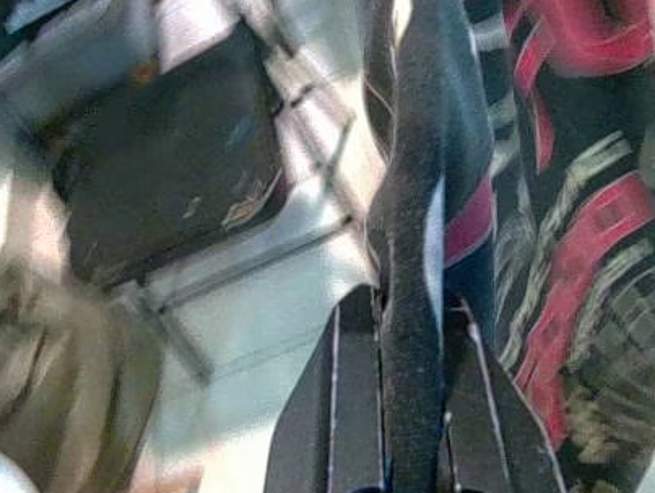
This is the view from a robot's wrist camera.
The z-distance from the camera to the spot at [195, 241] is 84.9 centimetres.
Of the spot at [140, 420] and the spot at [356, 335], the one nearer the lens is the spot at [356, 335].
The spot at [280, 431] appears at a camera distance of 7.8 centimetres.
The spot at [203, 145] is at a depth of 90.9 centimetres.
The distance from the spot at [203, 145] to the spot at [140, 420] is 51.8 centimetres.
The estimated depth of the spot at [343, 349] from the camera is 8.4 centimetres.
